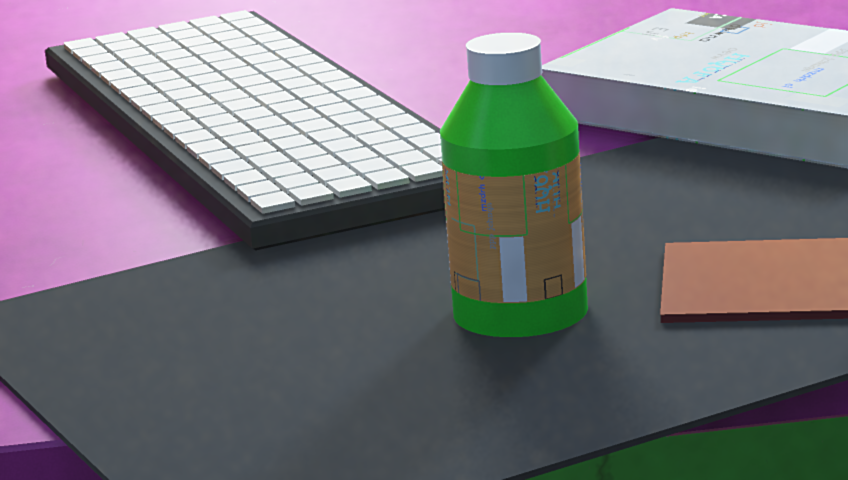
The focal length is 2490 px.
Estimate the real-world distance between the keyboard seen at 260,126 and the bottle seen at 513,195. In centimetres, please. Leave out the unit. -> 28.8
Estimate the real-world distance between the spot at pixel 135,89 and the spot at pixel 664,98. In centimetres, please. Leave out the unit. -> 29.0
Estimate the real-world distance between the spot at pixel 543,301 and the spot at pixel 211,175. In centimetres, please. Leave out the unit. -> 24.4
